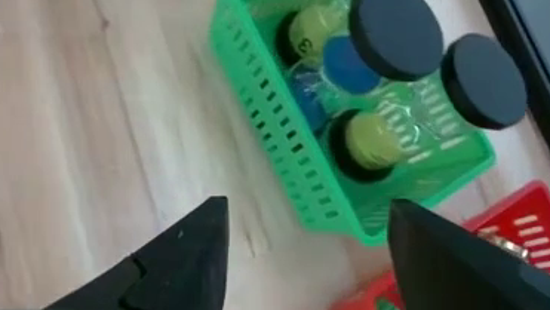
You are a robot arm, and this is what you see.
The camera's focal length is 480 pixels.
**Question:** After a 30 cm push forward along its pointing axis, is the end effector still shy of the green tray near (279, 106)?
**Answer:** no

